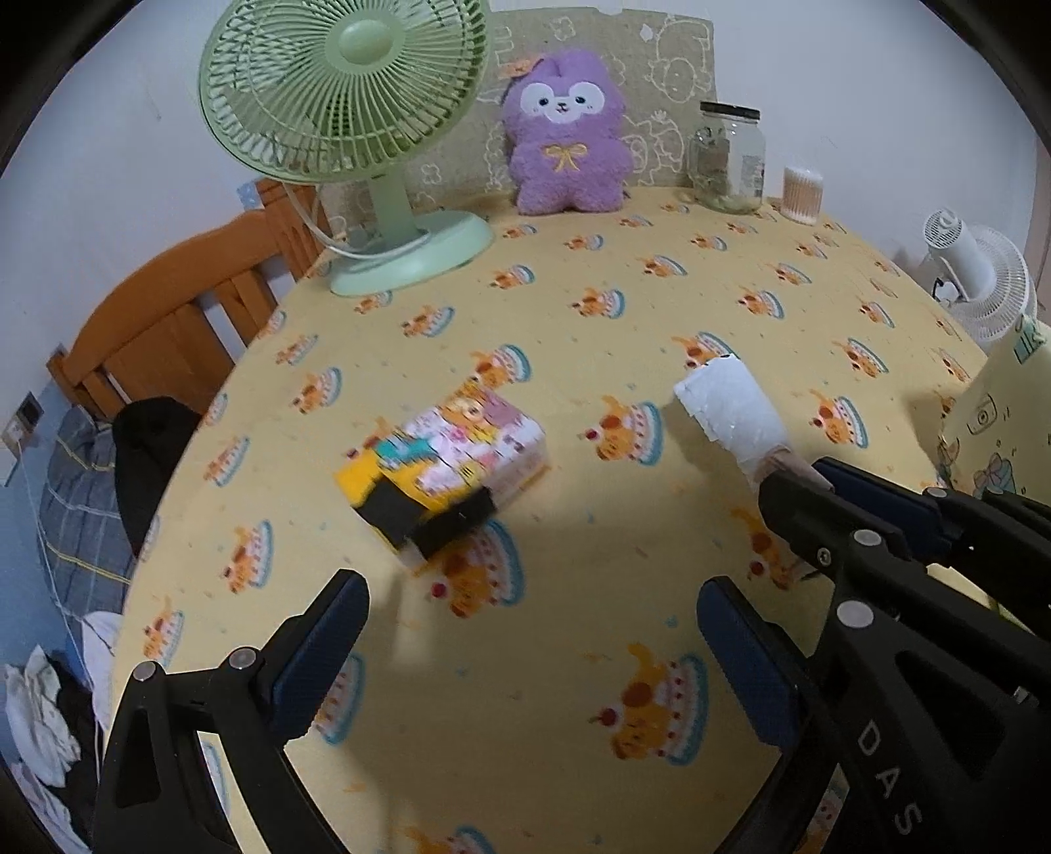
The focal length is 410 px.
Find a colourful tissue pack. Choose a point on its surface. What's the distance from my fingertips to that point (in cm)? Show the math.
Where the fingertips would meet: pixel (529, 565), depth: about 13.1 cm
Colourful tissue pack: pixel (454, 460), depth: about 14.9 cm
Ahead = object depth - fingertip depth = 14.9 - 13.1 = 1.8 cm
Right of the fingertips: about -2.8 cm
Down from the fingertips: about -3.4 cm
Straight-line distance = sqrt(ahead^2 + right^2 + down^2) = sqrt(1.8^2 + (-2.8)^2 + (-3.4)^2) = 4.8 cm
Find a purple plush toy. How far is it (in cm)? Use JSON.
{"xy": [565, 132], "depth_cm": 32.1}
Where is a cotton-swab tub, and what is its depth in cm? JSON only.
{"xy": [802, 192], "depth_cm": 33.5}
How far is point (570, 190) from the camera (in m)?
0.366
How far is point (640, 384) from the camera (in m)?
0.198
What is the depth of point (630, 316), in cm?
23.8
